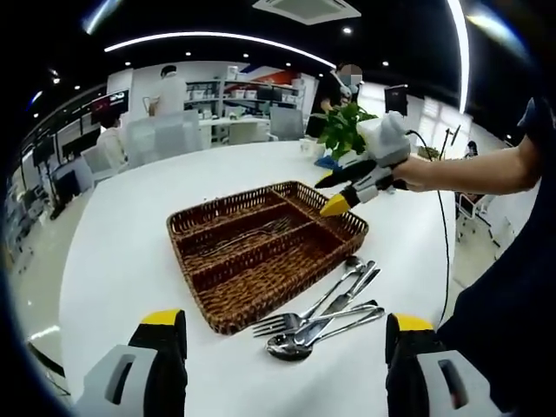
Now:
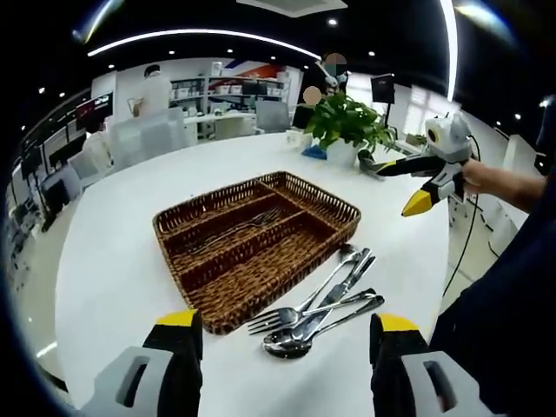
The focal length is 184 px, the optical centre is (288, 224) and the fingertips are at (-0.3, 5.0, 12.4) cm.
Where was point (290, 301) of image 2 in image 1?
[295, 307]
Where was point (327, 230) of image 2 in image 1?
[334, 241]
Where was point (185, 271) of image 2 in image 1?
[196, 272]
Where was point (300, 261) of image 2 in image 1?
[306, 270]
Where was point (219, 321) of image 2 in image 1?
[227, 321]
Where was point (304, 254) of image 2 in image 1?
[311, 263]
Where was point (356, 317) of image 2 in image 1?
[357, 327]
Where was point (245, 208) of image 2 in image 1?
[257, 215]
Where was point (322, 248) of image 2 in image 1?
[329, 259]
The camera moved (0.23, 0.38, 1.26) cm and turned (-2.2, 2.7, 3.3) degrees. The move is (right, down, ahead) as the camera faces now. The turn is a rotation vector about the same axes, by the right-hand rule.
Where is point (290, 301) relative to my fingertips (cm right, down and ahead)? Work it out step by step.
Same point in image 1: (295, 307)
Lens distortion: small
With the camera's turn undone = (295, 307) rotated by (2.2, -2.7, -3.3) degrees = (291, 298)
Parallax in y = 298 - 301 = -3 px, too small to triangulate
Depth by eye: about 24.5 cm
Right of the camera: about 0.3 cm
Down from the camera: about 10.9 cm
Offset = (right, down, depth) - fingertips = (0.3, 10.9, 24.5) - (-0.3, 5.0, 12.4) = (0.6, 5.9, 12.1) cm
If I closed now, would that point be between the fingertips? no
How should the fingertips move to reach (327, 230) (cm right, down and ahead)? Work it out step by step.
Same point in image 1: (334, 241)
Lens distortion: small
With the camera's turn undone = (334, 241) rotated by (2.2, -2.7, -3.3) degrees = (325, 231)
Parallax in x = 325 - 327 = -2 px, too small to triangulate
Depth by eye: about 32.7 cm
Right of the camera: about 7.1 cm
Down from the camera: about 1.1 cm
Offset = (right, down, depth) - fingertips = (7.1, 1.1, 32.7) - (-0.3, 5.0, 12.4) = (7.4, -3.9, 20.3) cm
If I closed now, would that point be between the fingertips? no
